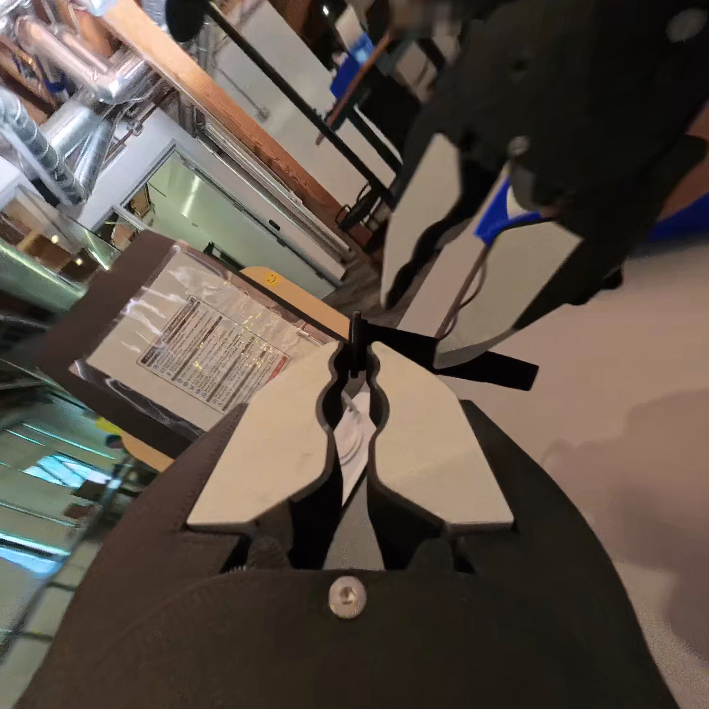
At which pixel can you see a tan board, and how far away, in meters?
(204,358), 0.493 meters

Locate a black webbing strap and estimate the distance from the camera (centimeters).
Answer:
(488, 371), 18.1 centimeters

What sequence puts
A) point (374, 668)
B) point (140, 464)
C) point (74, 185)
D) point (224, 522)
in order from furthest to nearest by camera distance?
point (140, 464), point (74, 185), point (224, 522), point (374, 668)

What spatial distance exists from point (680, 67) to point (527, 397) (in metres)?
0.352

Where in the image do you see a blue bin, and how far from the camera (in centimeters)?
(708, 205), 32.2 centimeters

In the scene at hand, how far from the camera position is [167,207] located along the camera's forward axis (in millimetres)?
4645

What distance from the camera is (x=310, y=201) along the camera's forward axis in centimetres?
301.0

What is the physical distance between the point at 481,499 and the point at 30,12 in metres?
4.179

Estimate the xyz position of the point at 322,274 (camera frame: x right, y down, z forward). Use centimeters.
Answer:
(-44.1, -108.0, 454.4)

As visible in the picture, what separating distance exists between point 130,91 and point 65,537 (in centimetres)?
528.3

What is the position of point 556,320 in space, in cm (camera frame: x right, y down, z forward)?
(26.4, -4.4, 42.9)

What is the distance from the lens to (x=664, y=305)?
0.335 metres

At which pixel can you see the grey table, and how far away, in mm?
(623, 422), 298 mm

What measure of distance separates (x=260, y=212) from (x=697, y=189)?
4.470 meters

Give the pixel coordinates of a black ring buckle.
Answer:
[355,337]

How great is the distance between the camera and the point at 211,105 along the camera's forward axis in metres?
2.619

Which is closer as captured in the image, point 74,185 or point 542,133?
point 542,133

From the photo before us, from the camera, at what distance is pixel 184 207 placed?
4.450 metres

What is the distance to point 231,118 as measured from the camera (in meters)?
2.673

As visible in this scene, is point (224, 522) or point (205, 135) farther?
point (205, 135)

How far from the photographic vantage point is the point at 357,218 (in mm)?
2513

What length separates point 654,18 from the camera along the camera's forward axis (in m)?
0.087
